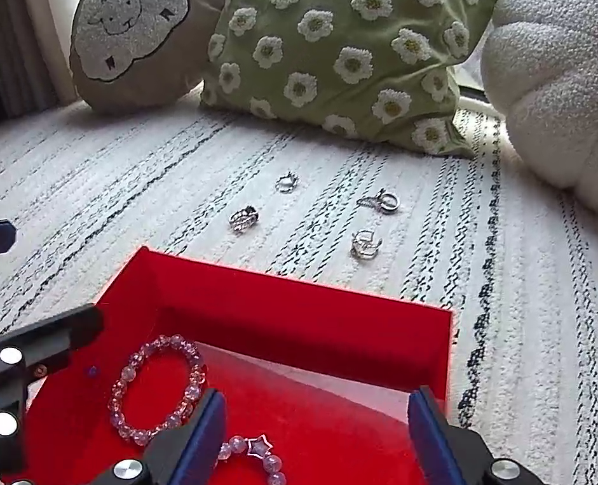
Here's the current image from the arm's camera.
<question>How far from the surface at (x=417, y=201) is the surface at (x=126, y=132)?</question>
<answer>The distance is about 44.2 cm.</answer>
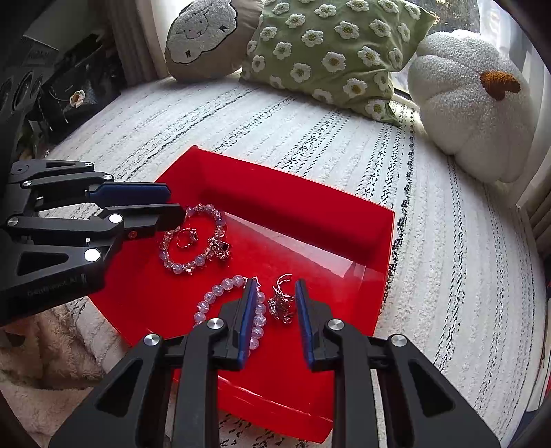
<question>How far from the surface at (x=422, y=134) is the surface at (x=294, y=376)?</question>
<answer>The distance is about 48.2 cm.</answer>
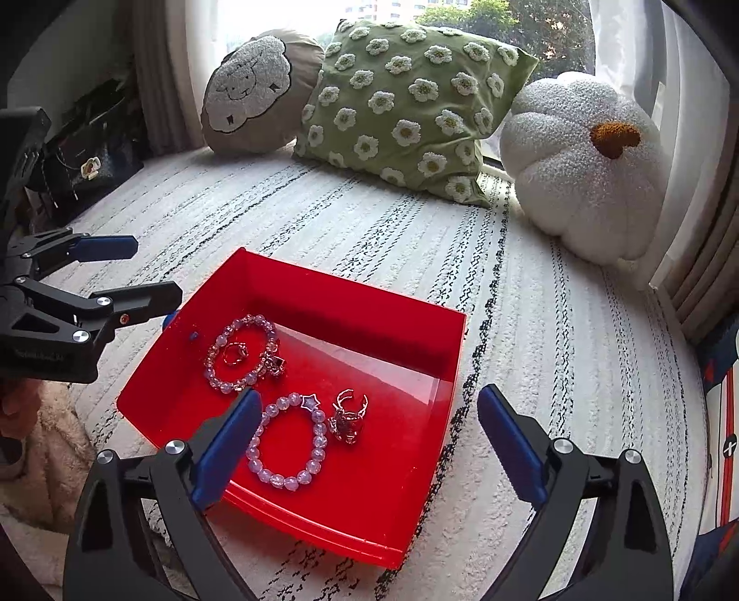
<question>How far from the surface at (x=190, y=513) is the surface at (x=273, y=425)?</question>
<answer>The distance is about 15.5 cm.</answer>
